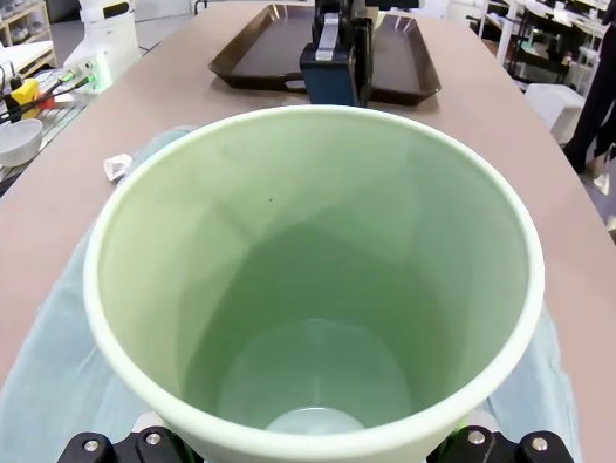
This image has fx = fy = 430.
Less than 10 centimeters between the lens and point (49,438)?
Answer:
no
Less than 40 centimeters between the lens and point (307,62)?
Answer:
yes
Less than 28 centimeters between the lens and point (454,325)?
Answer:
yes
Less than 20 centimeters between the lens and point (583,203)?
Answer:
no
